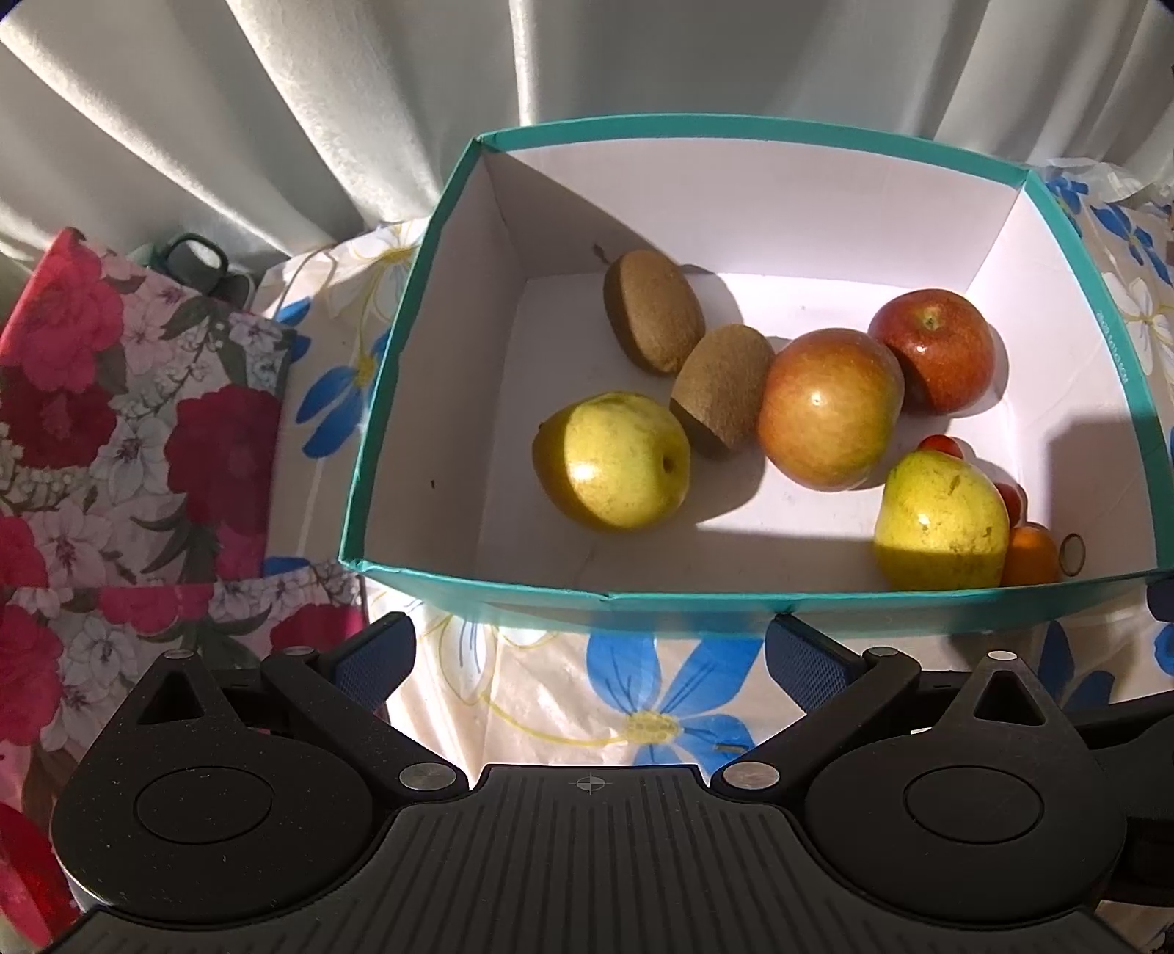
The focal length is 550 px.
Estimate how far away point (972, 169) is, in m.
0.187
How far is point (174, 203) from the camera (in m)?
0.288
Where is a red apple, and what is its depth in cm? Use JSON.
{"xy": [932, 349], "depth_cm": 21.0}
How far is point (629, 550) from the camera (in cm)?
24.9
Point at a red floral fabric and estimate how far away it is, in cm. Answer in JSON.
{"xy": [125, 441], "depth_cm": 21.7}
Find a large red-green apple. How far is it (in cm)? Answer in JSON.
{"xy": [830, 408], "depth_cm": 19.1}
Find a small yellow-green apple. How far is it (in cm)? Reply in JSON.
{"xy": [617, 459], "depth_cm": 20.4}
